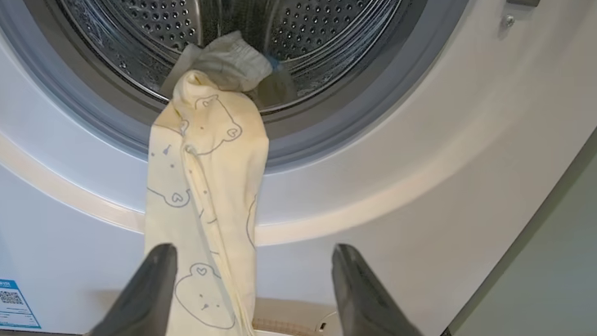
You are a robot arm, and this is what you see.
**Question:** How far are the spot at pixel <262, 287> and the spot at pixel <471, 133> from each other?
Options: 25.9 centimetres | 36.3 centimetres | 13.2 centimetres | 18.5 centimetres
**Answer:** 25.9 centimetres

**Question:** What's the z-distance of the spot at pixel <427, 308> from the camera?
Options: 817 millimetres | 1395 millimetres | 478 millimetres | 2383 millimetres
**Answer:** 478 millimetres

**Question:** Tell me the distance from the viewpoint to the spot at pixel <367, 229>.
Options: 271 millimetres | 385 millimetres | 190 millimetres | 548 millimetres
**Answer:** 385 millimetres

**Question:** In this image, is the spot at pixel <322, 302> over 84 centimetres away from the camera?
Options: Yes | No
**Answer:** No

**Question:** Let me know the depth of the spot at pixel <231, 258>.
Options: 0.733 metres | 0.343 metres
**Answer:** 0.343 metres

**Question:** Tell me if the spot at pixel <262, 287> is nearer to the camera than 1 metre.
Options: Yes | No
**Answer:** Yes

